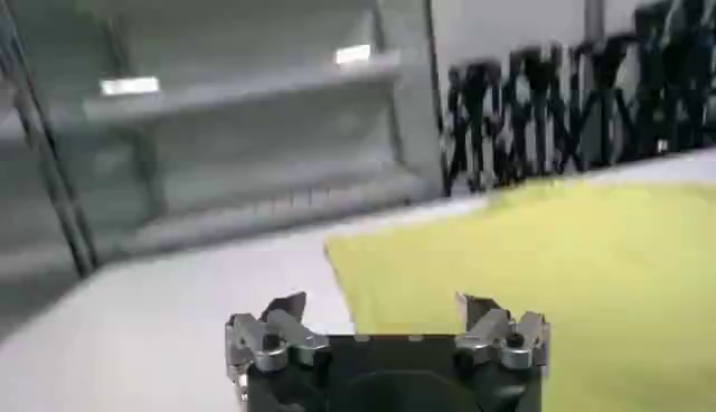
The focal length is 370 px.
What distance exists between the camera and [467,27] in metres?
1.57

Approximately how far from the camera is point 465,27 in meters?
1.57

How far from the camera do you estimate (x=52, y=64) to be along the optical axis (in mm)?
903

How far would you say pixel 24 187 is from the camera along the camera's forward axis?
3.096ft

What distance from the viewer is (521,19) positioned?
1541mm

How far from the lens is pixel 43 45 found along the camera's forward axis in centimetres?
89.2
